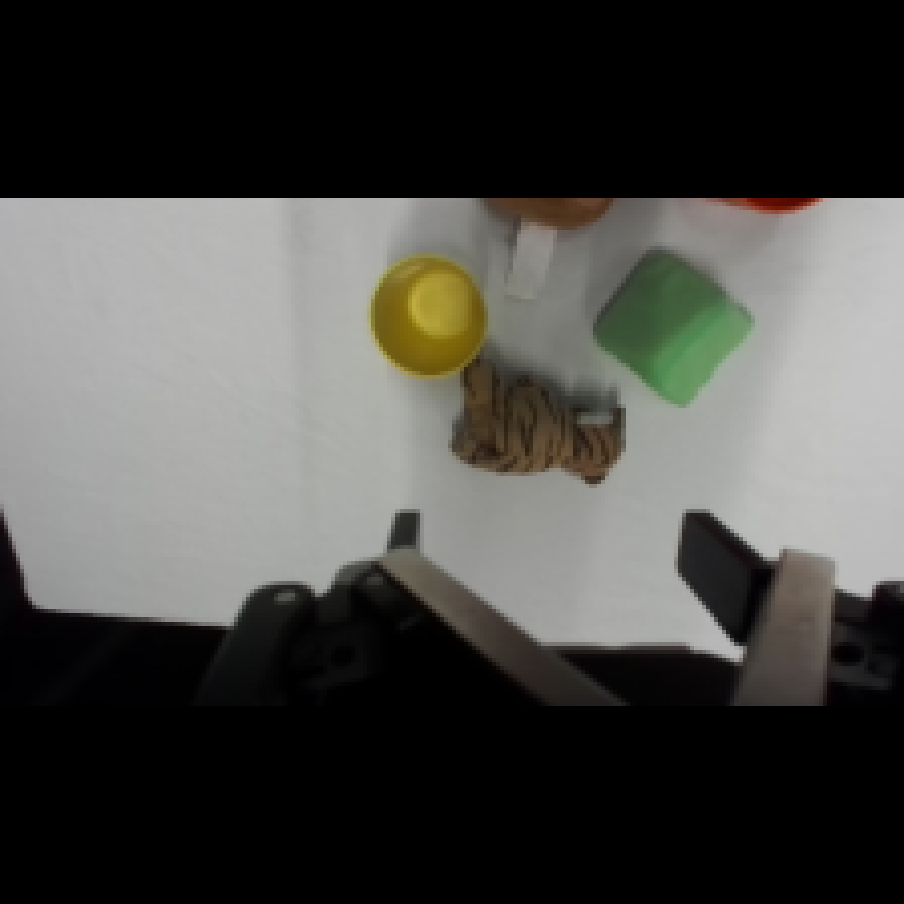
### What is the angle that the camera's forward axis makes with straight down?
About 22 deg

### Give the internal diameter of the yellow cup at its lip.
About 7.3 cm

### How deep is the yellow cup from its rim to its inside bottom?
About 7.0 cm

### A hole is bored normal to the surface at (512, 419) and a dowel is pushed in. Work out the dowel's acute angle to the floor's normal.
About 43 deg

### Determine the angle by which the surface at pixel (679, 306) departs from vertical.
About 54 deg

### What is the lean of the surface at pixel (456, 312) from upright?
About 84 deg

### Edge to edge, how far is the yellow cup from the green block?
About 8.3 cm

